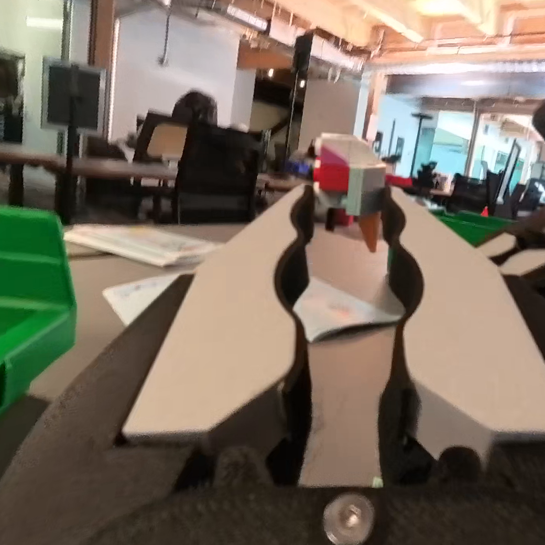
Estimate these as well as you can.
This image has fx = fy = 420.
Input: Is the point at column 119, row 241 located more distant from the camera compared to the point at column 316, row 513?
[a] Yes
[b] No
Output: [a] Yes
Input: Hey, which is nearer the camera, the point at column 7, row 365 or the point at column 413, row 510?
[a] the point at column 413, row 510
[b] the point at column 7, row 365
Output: [a] the point at column 413, row 510
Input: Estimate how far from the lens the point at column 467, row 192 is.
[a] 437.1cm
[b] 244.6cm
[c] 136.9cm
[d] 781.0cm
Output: [a] 437.1cm
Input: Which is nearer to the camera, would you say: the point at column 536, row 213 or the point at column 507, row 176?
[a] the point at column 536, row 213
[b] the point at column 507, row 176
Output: [a] the point at column 536, row 213
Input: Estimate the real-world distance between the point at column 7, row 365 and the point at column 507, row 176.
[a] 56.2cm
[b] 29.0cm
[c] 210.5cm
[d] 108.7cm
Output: [c] 210.5cm
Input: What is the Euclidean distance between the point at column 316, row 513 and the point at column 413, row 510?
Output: 1.2cm
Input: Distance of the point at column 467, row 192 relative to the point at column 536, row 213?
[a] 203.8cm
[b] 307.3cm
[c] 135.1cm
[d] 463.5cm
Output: [d] 463.5cm
